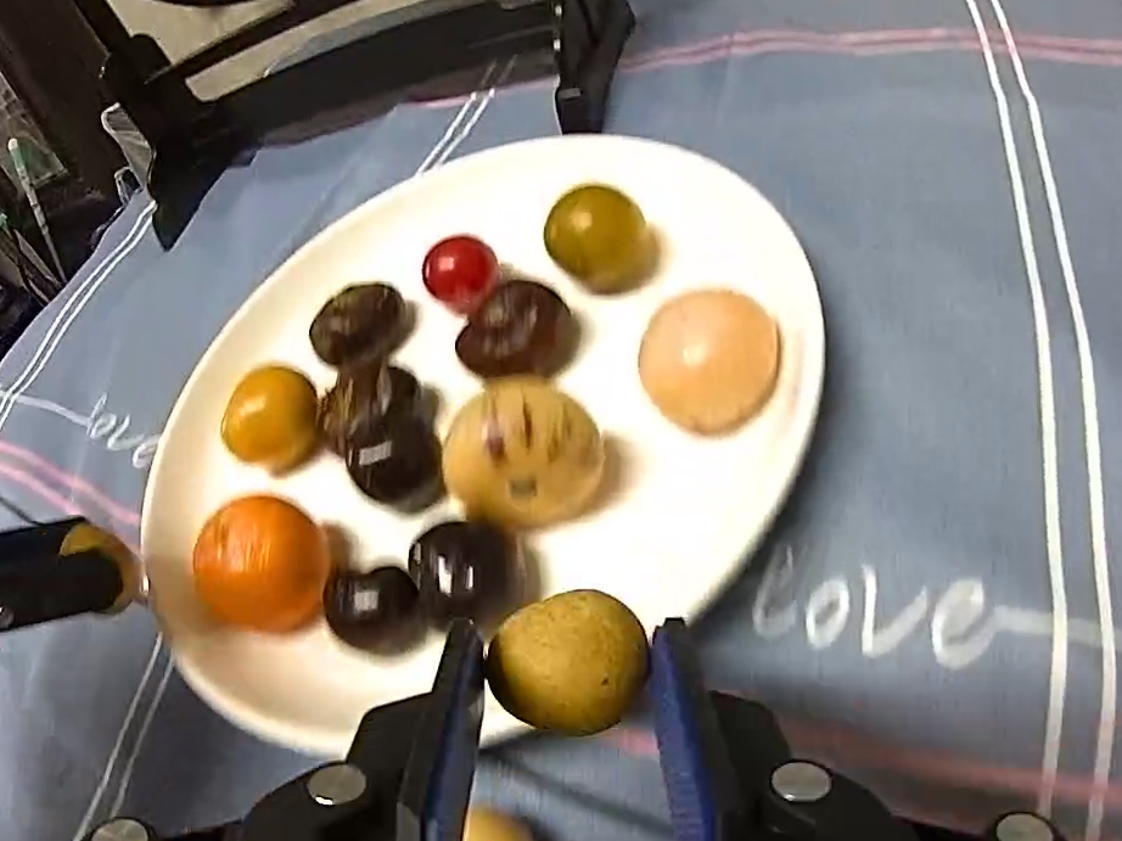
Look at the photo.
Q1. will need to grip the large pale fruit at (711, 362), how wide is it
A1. 1.7 inches

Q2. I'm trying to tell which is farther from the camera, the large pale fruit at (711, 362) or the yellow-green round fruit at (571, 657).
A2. the large pale fruit

